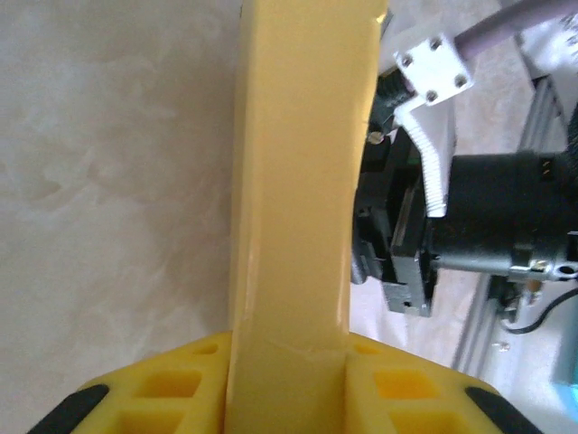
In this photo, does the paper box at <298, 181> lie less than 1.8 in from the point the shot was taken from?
no
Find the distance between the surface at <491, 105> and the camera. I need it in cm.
It's roughly 44.7 cm from the lens.
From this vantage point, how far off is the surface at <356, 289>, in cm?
Roughly 27.7 cm from the viewpoint.
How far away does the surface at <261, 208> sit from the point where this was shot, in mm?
Its depth is about 67 mm.
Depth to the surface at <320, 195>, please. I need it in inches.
2.8 in, roughly.
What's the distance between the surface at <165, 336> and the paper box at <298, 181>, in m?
Around 0.151 m, point to point.
